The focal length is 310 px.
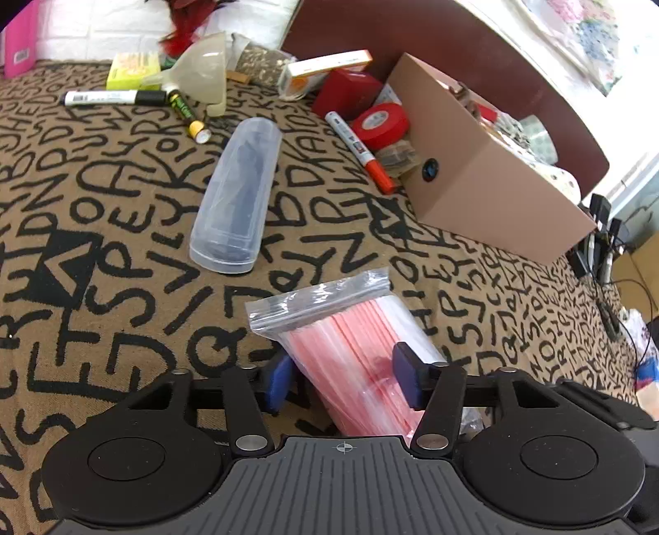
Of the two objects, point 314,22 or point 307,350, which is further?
point 314,22

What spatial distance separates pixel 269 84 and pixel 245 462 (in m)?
0.433

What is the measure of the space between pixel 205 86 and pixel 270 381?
0.302 meters

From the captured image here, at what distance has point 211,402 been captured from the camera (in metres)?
0.089

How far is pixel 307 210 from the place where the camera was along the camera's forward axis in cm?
24.6

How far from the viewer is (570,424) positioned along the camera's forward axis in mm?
55

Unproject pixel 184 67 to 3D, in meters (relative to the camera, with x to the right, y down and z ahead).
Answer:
(-0.162, -0.218, 0.228)

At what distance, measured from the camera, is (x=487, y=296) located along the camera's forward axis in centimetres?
28.8

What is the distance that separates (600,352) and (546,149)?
0.351 m

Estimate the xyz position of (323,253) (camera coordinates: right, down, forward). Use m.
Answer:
(-0.014, -0.020, 0.227)

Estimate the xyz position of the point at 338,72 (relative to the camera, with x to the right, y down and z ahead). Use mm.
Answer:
(-5, -251, 311)

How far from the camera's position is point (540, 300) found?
35.2cm

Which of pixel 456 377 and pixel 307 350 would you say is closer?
pixel 456 377

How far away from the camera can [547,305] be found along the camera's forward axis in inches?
13.99

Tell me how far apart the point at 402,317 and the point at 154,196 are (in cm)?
18.7

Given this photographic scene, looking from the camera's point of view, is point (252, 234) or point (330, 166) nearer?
point (252, 234)

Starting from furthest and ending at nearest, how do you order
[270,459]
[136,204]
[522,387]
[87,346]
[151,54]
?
1. [151,54]
2. [136,204]
3. [87,346]
4. [522,387]
5. [270,459]

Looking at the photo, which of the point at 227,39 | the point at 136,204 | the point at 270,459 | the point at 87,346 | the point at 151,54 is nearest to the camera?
the point at 270,459

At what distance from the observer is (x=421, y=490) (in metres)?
0.046

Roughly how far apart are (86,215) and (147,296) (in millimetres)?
80

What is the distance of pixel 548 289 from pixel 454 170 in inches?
10.32

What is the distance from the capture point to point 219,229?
16.6 centimetres

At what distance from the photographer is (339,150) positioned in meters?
0.318
